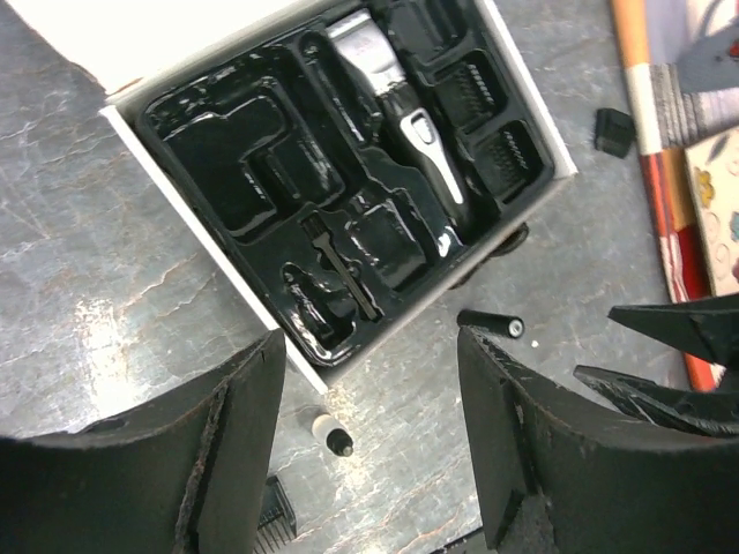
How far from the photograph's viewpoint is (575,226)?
1.494 feet

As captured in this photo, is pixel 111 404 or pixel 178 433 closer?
pixel 178 433

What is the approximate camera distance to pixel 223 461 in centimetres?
8.7

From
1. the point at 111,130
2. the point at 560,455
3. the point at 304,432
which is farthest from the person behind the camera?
the point at 304,432

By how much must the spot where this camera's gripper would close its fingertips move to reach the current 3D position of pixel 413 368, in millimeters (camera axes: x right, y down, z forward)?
(33, 58, 233)

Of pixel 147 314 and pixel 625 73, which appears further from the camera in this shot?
pixel 625 73

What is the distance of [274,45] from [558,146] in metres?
0.231

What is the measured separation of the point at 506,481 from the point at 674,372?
0.541m

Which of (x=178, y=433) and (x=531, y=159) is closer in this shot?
(x=178, y=433)

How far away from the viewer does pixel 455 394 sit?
40.0 cm

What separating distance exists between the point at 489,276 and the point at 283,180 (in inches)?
8.02

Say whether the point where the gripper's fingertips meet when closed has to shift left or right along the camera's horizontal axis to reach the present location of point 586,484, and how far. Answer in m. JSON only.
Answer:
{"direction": "right", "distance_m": 0.029}

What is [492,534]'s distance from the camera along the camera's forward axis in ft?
0.342

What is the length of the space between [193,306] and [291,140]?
0.445ft

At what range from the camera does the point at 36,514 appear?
0.044m

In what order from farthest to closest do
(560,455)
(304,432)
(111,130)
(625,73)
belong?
(625,73) → (304,432) → (111,130) → (560,455)

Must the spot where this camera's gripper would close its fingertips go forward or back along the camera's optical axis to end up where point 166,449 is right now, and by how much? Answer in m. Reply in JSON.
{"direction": "back", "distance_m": 0.086}

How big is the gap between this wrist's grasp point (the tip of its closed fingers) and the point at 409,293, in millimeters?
171

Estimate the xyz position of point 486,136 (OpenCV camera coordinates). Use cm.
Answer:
(8.5, -10.9, 34.9)

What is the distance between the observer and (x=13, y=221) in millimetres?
270

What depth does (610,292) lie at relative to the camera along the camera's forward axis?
1.566 feet

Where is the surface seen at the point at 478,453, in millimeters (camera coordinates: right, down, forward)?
(27, 46, 118)

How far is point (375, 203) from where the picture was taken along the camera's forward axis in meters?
0.326

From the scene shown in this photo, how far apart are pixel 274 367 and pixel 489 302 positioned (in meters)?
0.313

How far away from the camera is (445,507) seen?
1.305 feet

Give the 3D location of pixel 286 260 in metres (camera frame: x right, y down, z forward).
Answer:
(-0.056, -0.011, 0.284)

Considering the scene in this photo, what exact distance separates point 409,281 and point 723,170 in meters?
0.457
